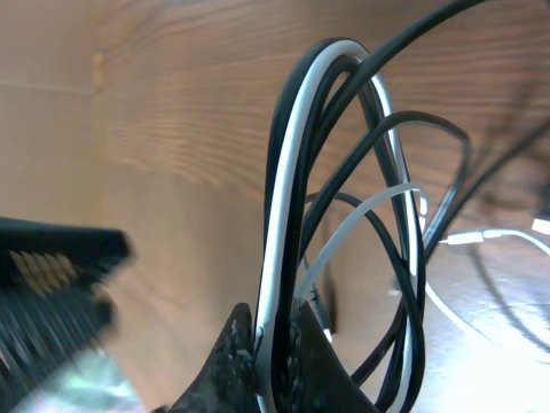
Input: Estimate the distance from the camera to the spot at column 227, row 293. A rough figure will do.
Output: 44 centimetres.
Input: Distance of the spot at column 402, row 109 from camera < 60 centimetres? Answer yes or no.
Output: Yes.
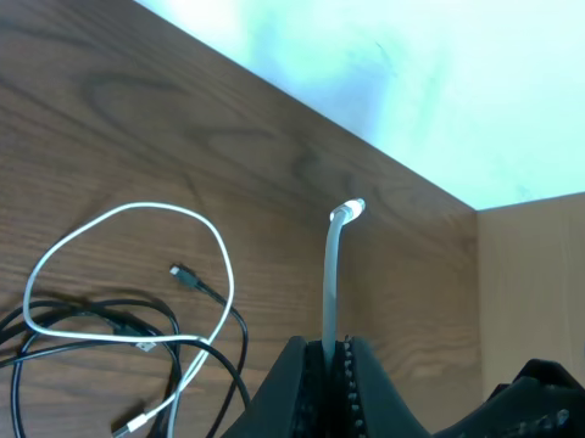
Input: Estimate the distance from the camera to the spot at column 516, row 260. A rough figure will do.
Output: 79 centimetres.
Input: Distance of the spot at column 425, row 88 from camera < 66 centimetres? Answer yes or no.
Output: Yes.
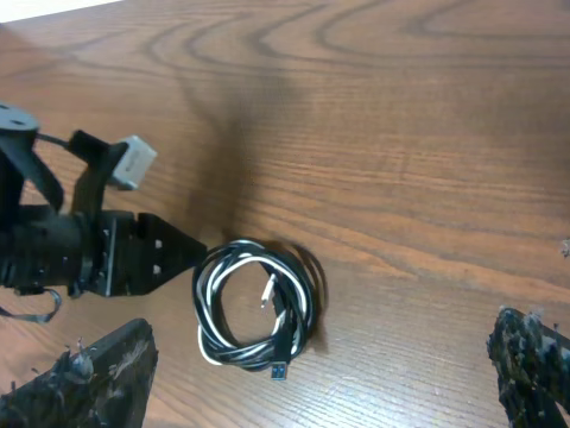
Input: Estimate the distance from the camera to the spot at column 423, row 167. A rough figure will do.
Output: 33 centimetres.
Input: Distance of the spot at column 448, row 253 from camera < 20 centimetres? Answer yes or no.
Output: No.
